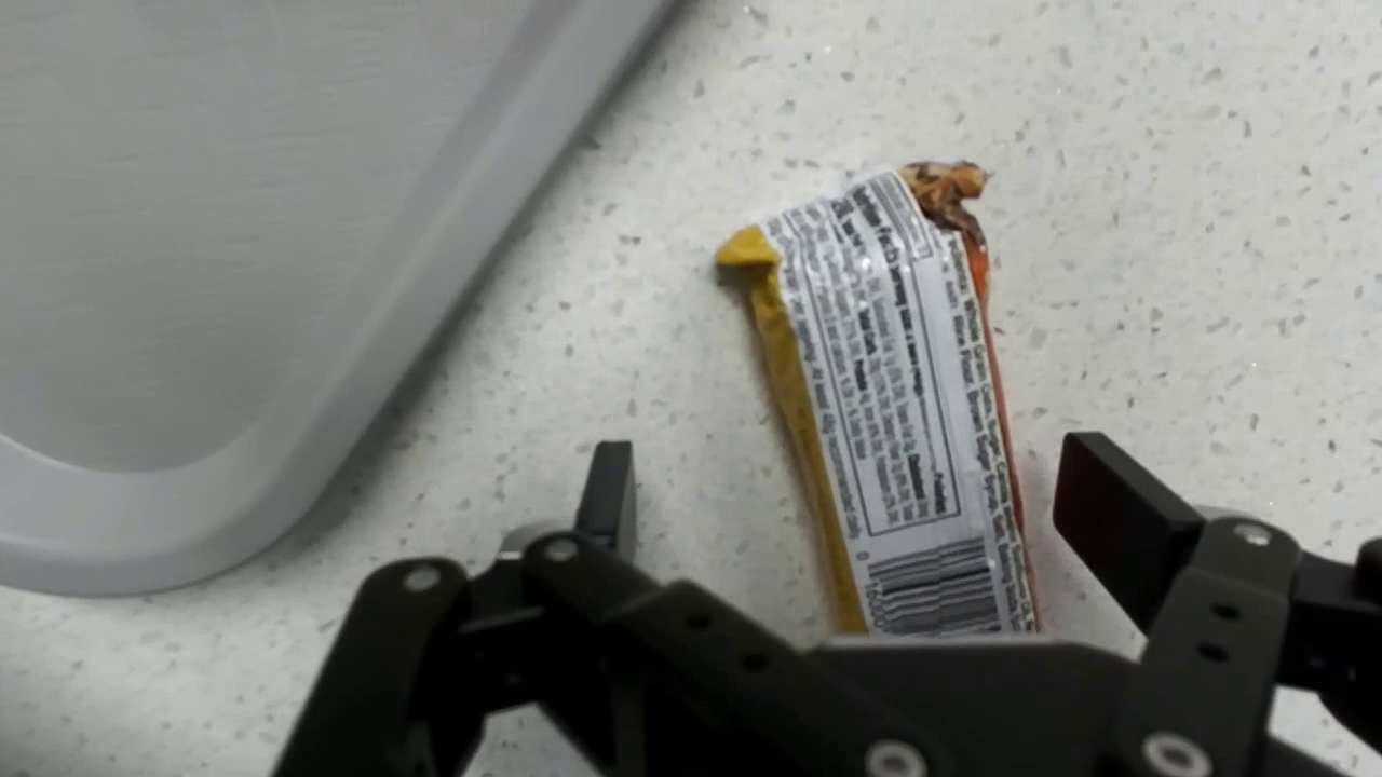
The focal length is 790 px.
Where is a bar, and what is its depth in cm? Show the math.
Position in the image: (896, 400)
Edges: (796, 456), (999, 388)
Size in the image = √((999 - 796)² + (456 - 388)²) = 214 px
Physical size ≈ 4.0 cm
Depth = focal length · physical size / size in the image = 790 · 4.0 / 214 = 14.8 cm
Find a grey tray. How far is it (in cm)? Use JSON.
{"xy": [217, 217], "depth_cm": 14.9}
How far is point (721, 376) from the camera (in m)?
0.168
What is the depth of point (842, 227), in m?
0.146
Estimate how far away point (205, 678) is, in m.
0.182
